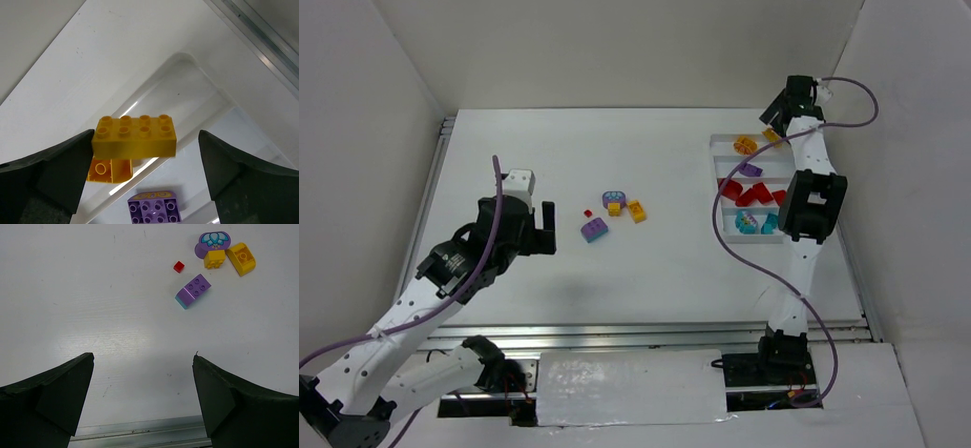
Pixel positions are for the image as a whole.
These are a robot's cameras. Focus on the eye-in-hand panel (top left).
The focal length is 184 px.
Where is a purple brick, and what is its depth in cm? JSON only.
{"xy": [154, 208], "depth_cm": 21.7}
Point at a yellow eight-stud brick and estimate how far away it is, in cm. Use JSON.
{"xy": [135, 135], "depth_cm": 13.7}
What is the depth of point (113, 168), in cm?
20.5
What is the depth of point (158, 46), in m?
0.224
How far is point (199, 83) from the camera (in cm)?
21.6
